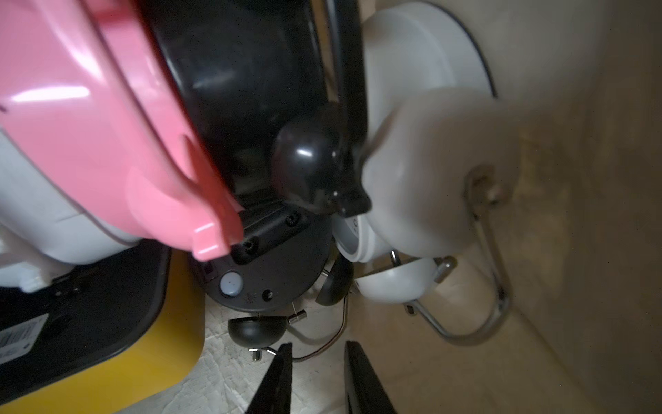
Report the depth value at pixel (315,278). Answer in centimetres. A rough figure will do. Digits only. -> 14
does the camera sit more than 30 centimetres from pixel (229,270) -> Nope.
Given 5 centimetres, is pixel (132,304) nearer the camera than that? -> Nope.
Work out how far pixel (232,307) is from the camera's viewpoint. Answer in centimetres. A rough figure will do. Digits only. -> 13
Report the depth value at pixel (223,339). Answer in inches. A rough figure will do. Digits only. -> 7
